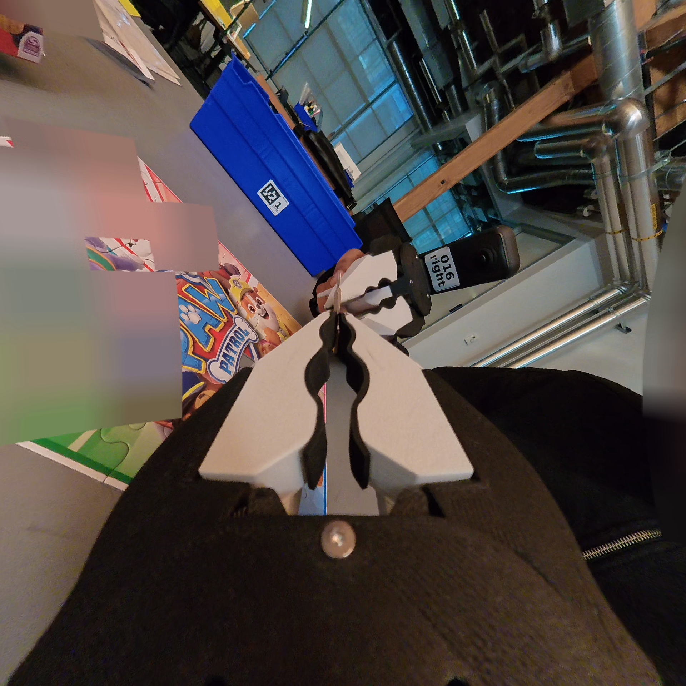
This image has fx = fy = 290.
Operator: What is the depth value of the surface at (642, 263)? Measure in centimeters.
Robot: Approx. 236.7 centimeters
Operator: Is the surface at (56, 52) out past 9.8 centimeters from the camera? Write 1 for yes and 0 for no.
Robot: 1
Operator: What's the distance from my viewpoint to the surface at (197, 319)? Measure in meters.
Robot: Approx. 0.193 meters
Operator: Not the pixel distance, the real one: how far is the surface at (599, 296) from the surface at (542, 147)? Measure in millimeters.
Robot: Approx. 1481 millimeters
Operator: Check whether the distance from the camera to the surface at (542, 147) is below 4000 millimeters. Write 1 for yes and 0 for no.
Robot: 1
